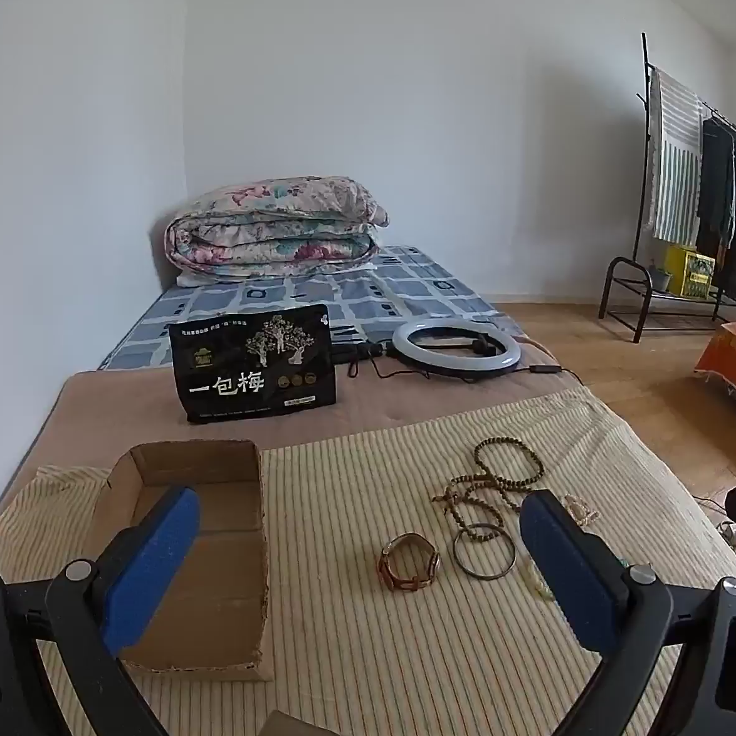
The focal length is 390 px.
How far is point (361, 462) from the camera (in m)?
0.476
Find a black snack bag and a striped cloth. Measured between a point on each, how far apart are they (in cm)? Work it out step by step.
Black snack bag: pixel (247, 365), depth ≈ 54.4 cm
Striped cloth: pixel (453, 679), depth ≈ 24.0 cm
Difference across the image ≈ 35.6 cm
Depth difference = 54.4 - 24.0 = 30.4 cm
Straight-line distance = √(difference across the image² + depth difference²) = √(35.6² + 30.4²) = 46.8 cm
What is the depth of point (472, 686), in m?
0.233
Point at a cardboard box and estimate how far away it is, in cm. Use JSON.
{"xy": [205, 627], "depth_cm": 27.4}
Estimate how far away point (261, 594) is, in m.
0.312
